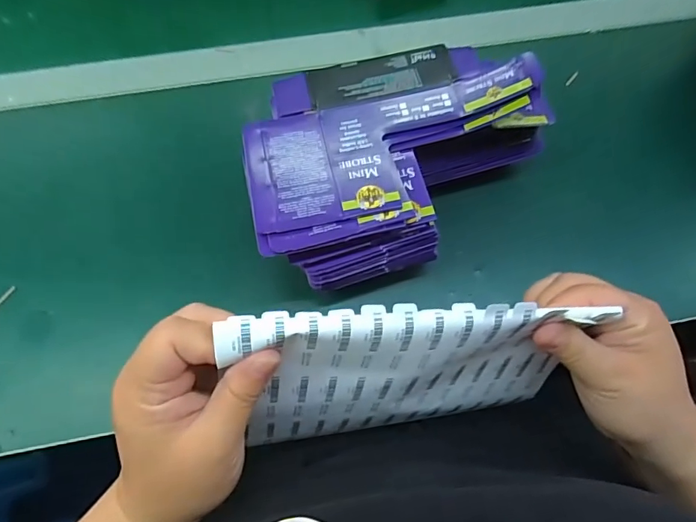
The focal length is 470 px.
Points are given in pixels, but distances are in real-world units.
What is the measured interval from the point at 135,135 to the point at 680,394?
1.514 ft

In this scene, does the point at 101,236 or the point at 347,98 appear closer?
the point at 347,98

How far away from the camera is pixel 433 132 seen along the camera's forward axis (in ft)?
1.10

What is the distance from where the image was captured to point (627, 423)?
0.26 m

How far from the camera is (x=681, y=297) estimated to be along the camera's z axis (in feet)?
1.60

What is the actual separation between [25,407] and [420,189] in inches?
13.04

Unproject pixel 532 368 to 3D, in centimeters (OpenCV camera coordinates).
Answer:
(11.9, 7.0, 30.2)

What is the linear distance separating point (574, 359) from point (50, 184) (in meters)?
0.43

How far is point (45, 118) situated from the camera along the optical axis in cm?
42.2

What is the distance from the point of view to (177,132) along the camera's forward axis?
43.2 centimetres

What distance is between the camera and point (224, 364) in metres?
0.22

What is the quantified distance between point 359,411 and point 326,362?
0.204ft

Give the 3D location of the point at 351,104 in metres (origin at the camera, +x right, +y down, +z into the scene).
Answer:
(0.003, -0.116, 0.346)

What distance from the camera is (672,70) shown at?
0.52 meters

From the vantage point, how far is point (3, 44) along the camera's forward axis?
2.443ft

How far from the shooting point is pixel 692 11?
502 mm

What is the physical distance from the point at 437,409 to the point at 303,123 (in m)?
0.22

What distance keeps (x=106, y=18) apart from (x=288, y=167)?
2.143 ft

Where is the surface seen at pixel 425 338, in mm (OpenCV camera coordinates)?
(39, 39, 236)

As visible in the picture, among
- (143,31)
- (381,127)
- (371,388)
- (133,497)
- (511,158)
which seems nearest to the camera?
(133,497)

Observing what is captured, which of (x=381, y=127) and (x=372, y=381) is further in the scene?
(x=381, y=127)

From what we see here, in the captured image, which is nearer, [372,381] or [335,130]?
[372,381]

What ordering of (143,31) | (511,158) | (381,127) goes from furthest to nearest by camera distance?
1. (143,31)
2. (511,158)
3. (381,127)
